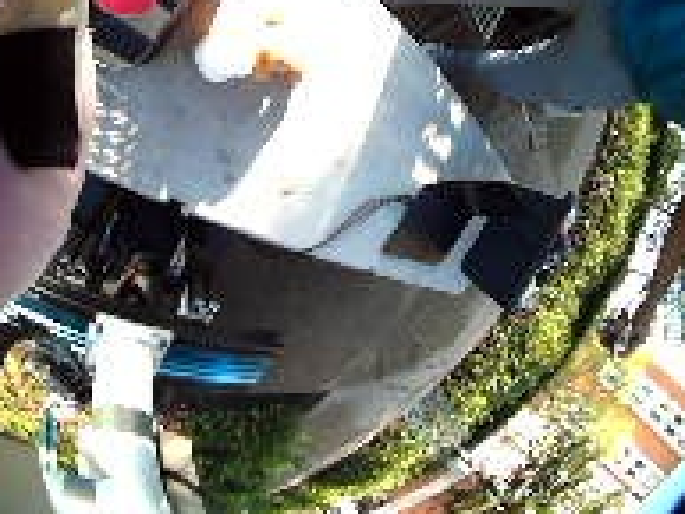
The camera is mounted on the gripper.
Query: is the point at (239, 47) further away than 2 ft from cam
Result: no
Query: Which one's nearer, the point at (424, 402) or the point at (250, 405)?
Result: the point at (250, 405)
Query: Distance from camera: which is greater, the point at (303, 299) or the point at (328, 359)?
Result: the point at (328, 359)
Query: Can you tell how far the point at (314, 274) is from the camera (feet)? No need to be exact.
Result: 5 ft
